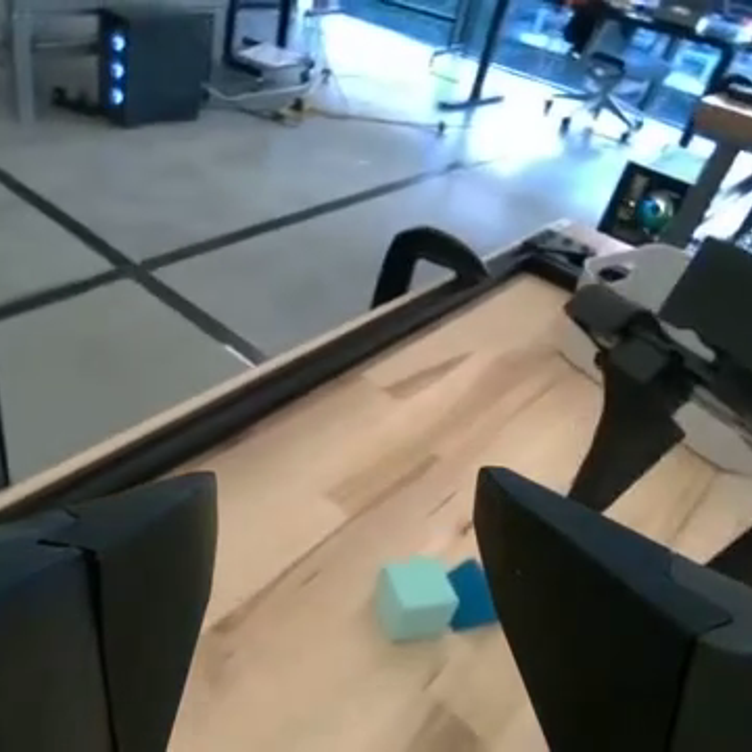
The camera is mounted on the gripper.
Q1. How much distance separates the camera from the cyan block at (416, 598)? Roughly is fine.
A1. Approximately 33 centimeters.

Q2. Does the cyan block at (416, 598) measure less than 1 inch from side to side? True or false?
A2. false

